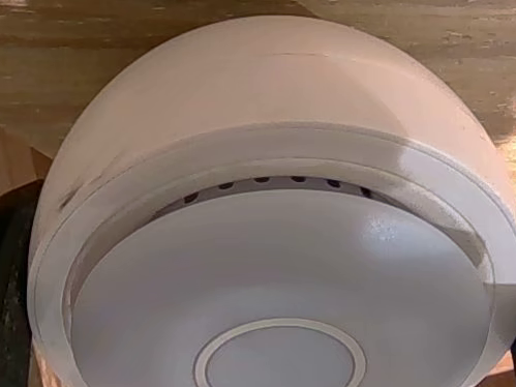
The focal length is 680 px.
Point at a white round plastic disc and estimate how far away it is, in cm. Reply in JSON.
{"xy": [281, 315], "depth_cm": 10.3}
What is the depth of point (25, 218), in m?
0.115
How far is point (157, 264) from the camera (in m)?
0.097
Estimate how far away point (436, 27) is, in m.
0.134
